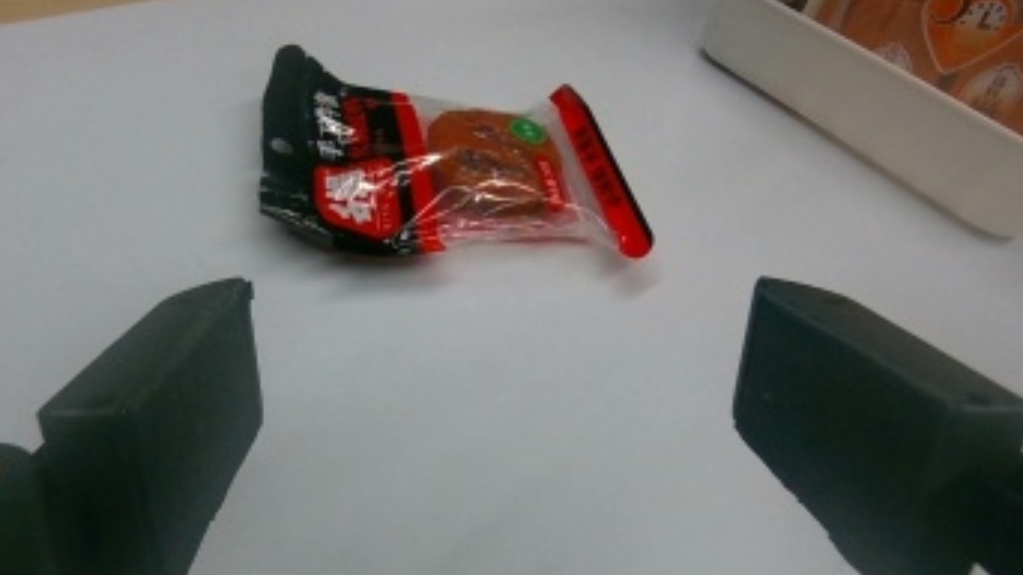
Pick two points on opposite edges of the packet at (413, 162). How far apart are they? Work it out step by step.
True size ≈ 15.3 cm
Opposite edges: (264, 139), (633, 196)
Size in pixels = √((633 − 264)² + (196 − 139)²) = 373 px
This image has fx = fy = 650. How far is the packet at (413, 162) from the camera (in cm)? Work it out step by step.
Depth = focal length × true size ÷ size in pixels = 650 × 15.3 ÷ 373 = 26.7 cm
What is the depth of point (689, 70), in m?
0.40
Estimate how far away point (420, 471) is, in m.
0.20
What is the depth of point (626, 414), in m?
0.23
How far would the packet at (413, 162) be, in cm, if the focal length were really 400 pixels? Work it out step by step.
Depth = focal length × true size ÷ size in pixels = 400 × 15.3 ÷ 373 = 16.4 cm
